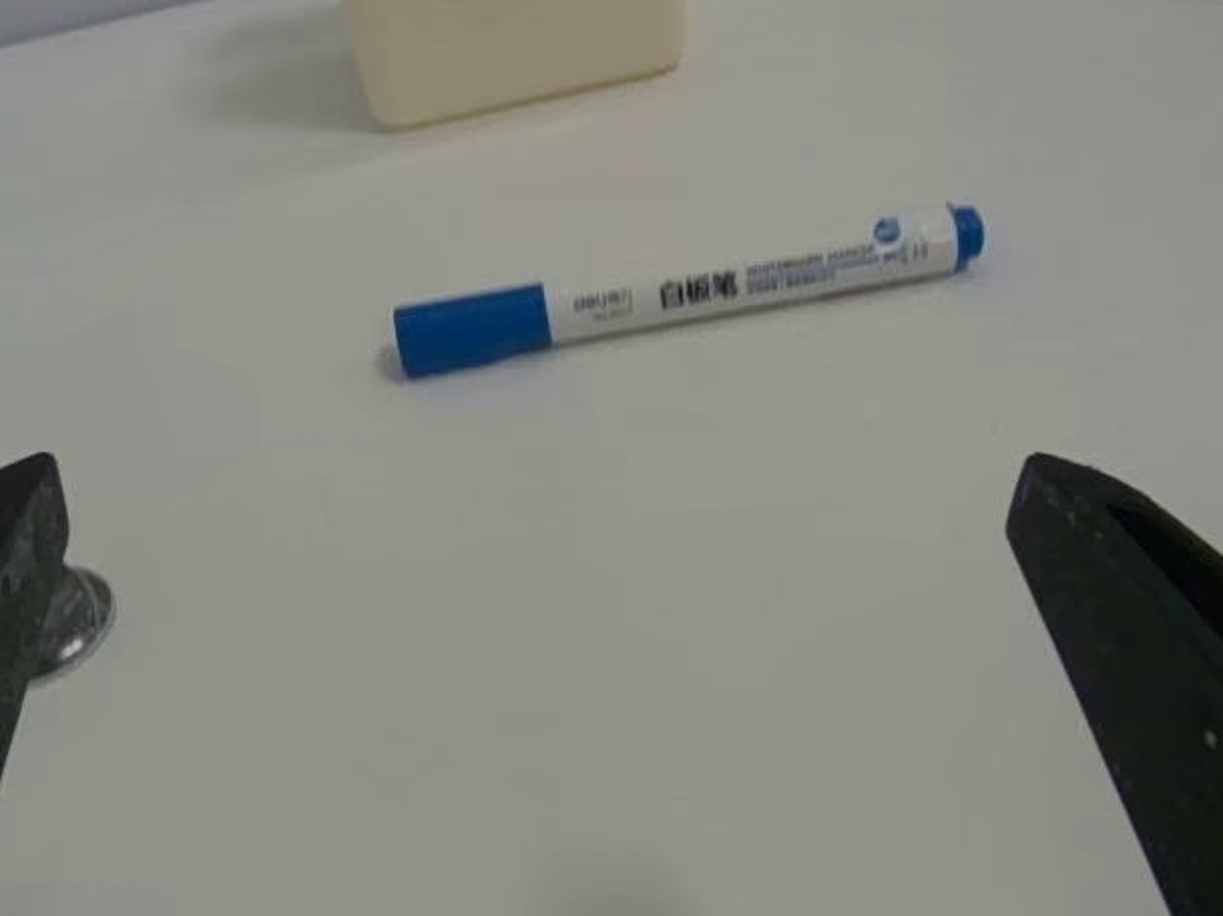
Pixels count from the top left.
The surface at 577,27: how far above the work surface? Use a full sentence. Relative to the work surface, the height of the surface at 577,27 is 24 mm.
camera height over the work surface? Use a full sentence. The camera is 183 mm above the work surface.
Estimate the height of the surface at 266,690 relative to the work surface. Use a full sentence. Measured up from the work surface, the surface at 266,690 is at 0 mm.
